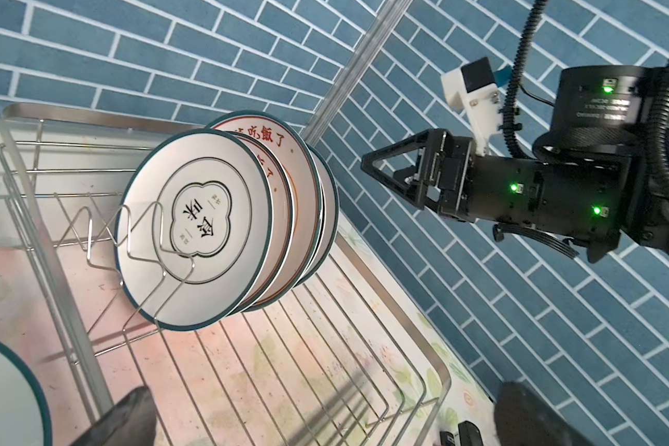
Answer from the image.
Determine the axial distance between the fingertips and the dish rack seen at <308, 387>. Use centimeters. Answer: 21.0 cm
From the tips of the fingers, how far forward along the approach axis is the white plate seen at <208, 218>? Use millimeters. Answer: 240 mm
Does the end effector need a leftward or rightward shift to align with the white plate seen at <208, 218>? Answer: left
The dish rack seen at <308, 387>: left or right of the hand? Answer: left
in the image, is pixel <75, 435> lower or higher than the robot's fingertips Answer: lower
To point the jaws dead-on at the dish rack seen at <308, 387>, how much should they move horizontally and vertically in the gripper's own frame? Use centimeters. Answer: left: 1.5 cm / down: 27.9 cm
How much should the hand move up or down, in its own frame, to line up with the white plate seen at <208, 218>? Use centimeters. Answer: down: 8.5 cm
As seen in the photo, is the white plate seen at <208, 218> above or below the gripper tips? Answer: above
